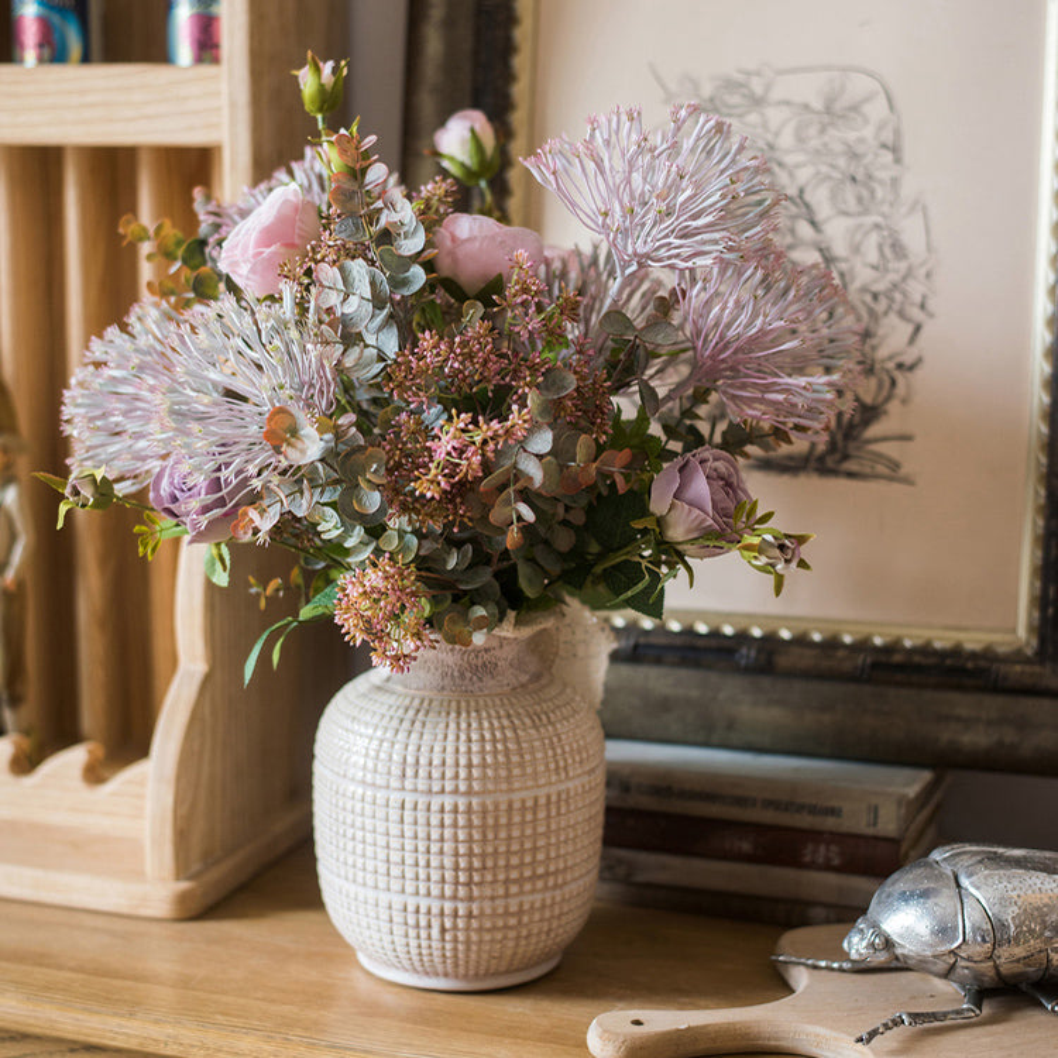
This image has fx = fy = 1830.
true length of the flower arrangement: 17.0 in
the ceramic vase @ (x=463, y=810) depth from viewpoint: 40.8 in
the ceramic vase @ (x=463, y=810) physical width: 6.7 in
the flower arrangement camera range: 38.1 in
